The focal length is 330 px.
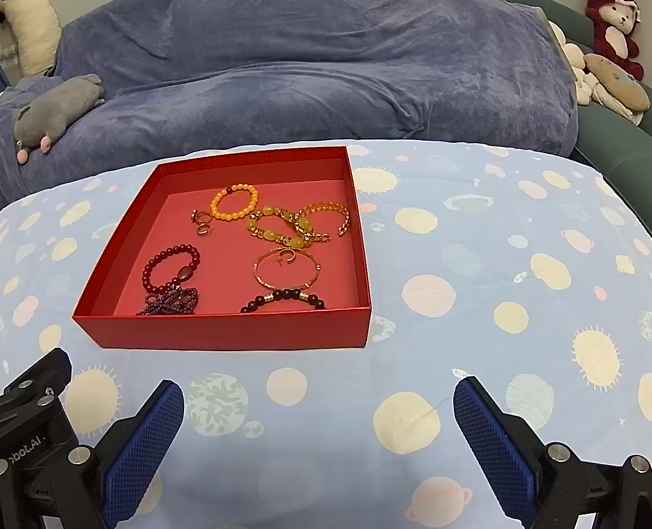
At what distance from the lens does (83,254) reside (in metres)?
0.35

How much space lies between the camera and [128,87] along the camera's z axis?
1122mm

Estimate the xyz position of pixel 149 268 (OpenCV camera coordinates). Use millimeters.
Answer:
(-182, 2, 314)

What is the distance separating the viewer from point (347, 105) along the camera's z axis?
852mm

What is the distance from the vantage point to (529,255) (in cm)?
32.0

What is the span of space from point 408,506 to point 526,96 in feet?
3.92

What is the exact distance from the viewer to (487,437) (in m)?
0.08

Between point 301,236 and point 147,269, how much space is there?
0.17m

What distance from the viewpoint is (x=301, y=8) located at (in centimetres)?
99.9

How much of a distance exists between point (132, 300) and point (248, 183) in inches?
8.09

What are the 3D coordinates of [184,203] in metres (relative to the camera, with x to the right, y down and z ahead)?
(-0.180, -0.081, 0.399)

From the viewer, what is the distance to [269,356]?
24.9 centimetres

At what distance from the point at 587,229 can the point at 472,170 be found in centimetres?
18.8

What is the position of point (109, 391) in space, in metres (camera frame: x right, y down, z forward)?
(-0.181, 0.103, 0.223)

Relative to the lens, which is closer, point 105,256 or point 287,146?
point 105,256

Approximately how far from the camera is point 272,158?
39.0 cm

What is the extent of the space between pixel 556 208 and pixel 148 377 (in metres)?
0.52

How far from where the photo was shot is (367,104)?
0.85m

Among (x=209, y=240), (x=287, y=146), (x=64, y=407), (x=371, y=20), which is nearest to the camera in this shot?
(x=64, y=407)

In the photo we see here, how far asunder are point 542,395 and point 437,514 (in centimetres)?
12.5

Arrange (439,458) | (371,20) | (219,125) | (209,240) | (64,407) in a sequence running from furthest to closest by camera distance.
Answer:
(371,20) → (219,125) → (209,240) → (64,407) → (439,458)

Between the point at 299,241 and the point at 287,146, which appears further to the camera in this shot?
the point at 287,146

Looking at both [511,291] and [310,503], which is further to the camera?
[511,291]
